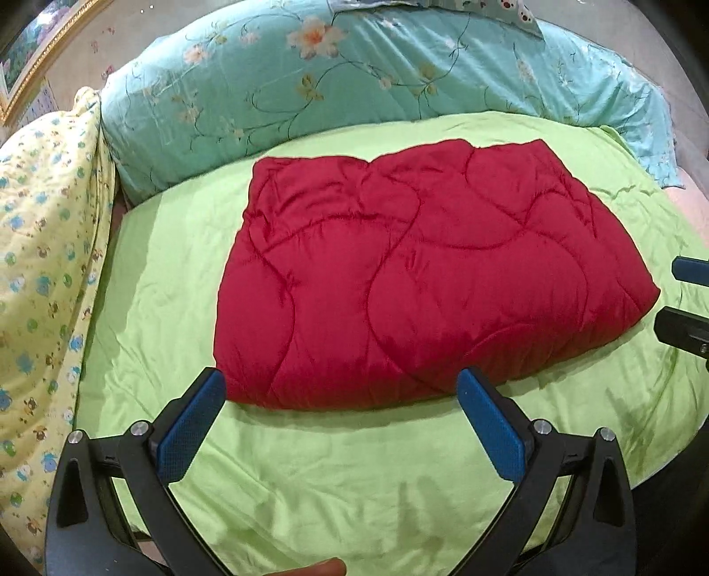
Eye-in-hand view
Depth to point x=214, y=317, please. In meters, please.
0.330 meters
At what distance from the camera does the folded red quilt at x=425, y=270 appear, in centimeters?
21.1 centimeters
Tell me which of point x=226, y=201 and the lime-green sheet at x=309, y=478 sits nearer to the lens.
the lime-green sheet at x=309, y=478
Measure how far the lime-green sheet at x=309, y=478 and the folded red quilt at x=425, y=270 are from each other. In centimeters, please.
21.2 centimeters
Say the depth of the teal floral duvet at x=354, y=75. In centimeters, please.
42.9 centimeters
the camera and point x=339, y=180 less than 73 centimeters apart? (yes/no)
yes
